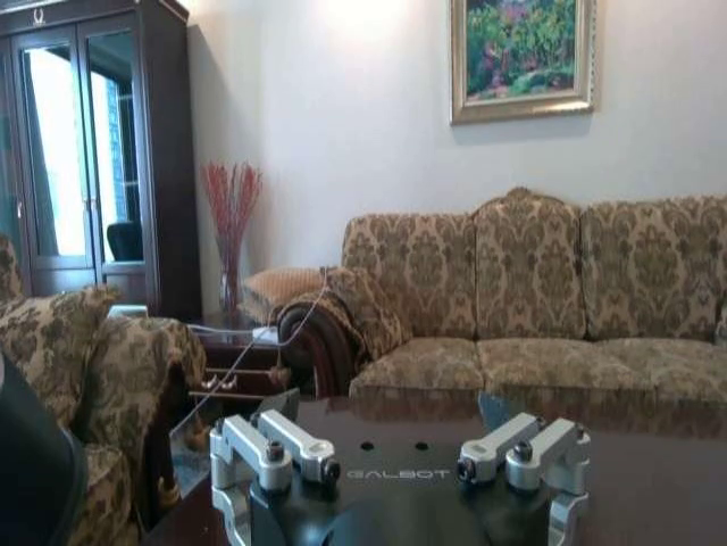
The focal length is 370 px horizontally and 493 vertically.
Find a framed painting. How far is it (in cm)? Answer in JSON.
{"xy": [524, 54], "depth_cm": 212.9}
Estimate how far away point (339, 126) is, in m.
2.383
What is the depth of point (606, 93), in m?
2.069
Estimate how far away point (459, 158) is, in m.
2.245
